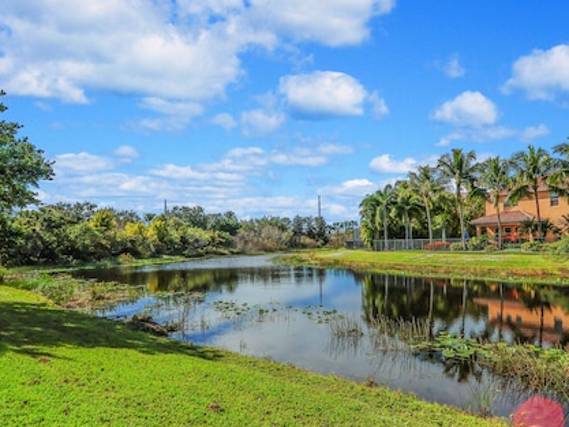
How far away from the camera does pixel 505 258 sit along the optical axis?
40.8 meters

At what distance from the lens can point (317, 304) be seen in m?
26.3

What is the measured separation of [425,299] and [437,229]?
4899 centimetres

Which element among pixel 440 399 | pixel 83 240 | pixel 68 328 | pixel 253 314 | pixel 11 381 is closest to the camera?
pixel 11 381

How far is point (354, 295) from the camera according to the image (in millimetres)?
30511

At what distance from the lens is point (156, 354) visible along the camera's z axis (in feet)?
38.8

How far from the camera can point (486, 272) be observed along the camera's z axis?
37.5m

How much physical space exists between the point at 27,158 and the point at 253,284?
25.5 metres

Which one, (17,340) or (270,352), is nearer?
(17,340)

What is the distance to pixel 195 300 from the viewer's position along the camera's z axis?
27878 millimetres

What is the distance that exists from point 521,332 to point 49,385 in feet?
56.6

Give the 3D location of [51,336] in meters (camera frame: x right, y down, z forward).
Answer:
(-6.53, 3.48, 12.27)

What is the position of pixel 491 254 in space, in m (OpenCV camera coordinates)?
(22.53, 4.48, 44.78)

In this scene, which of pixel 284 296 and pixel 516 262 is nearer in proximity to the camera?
pixel 284 296

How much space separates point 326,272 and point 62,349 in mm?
41483

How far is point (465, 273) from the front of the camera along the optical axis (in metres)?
38.5

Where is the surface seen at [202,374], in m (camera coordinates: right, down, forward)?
(-1.87, 3.74, 9.88)

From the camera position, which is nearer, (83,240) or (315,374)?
(315,374)

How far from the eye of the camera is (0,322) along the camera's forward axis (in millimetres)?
13304

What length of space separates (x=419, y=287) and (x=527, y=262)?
12399 millimetres

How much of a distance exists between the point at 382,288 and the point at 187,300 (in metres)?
15.5

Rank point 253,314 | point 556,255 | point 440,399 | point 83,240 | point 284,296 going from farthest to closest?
point 83,240 > point 556,255 > point 284,296 > point 253,314 > point 440,399

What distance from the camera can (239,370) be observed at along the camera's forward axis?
1085 cm
